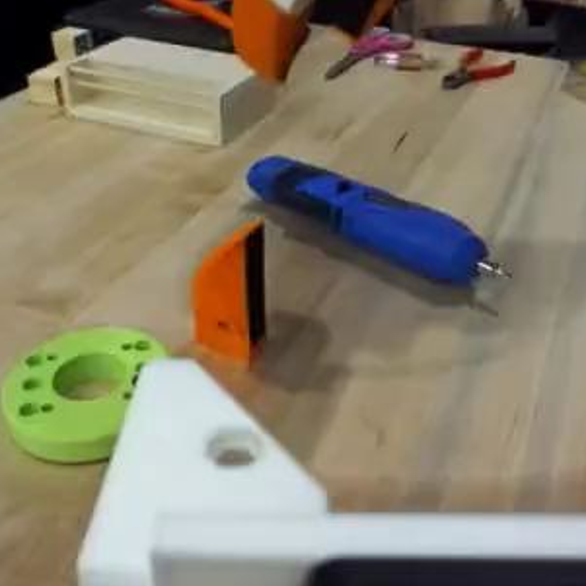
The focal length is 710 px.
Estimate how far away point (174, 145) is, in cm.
67.2
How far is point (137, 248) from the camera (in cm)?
52.0
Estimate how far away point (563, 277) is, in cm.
50.2
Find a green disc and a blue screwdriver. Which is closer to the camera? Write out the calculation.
Green disc: at (69, 384), depth ≈ 38.9 cm
Blue screwdriver: at (411, 234), depth ≈ 47.6 cm
Comparison: 38.9 < 47.6
Answer: green disc
